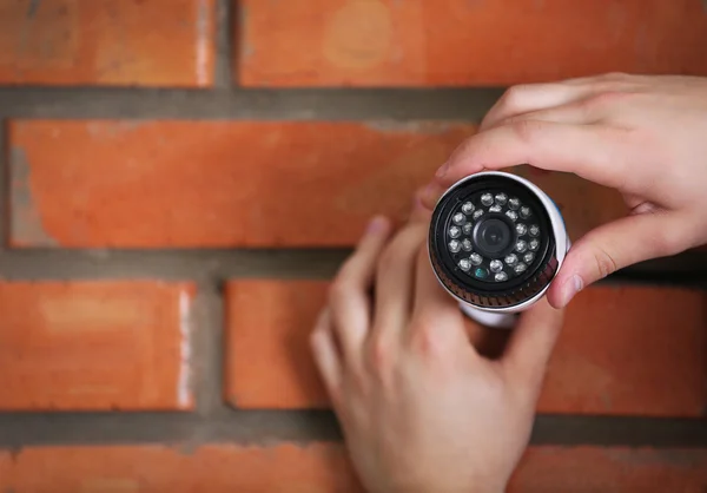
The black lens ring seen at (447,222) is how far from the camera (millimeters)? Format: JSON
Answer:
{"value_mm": 484}
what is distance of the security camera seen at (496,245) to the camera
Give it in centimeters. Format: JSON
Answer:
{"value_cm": 48}
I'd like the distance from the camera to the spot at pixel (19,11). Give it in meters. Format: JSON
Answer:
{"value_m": 0.61}
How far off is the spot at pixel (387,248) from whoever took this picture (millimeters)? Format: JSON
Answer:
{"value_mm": 597}
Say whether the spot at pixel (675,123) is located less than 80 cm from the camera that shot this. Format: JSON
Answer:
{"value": true}
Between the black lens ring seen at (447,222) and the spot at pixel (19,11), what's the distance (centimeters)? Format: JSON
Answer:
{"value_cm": 29}
